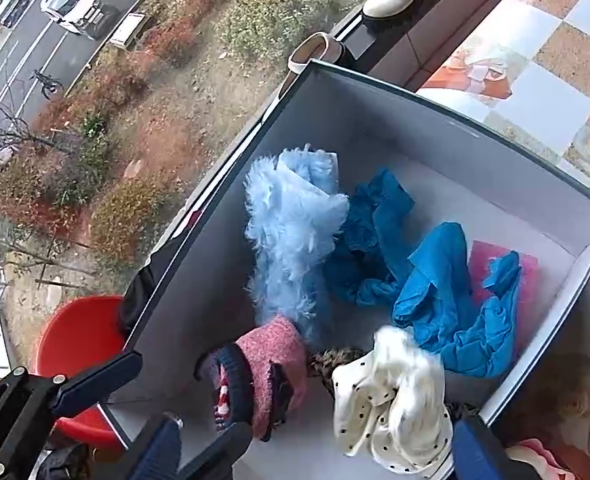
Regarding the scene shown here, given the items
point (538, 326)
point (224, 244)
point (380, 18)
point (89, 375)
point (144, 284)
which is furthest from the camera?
point (380, 18)

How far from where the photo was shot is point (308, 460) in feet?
0.914

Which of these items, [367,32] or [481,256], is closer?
[481,256]

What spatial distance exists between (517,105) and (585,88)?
0.208 ft

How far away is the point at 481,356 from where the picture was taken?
0.203m

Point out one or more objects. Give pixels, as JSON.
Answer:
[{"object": "box", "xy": [547, 313]}]

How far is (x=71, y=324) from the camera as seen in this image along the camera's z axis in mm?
578

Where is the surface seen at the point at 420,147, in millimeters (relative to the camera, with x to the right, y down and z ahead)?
(86, -67, 280)

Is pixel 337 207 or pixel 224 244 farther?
pixel 224 244

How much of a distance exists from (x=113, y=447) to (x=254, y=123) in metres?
0.677

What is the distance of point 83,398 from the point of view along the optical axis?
0.179 m

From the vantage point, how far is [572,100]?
10.35 inches

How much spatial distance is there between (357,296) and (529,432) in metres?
0.150

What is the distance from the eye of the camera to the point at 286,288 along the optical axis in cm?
25.3

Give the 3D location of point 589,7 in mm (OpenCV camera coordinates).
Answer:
(257, -227, 267)

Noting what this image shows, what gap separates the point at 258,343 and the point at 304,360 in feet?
0.102

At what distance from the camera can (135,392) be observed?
28.5 centimetres

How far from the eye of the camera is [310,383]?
0.294 meters
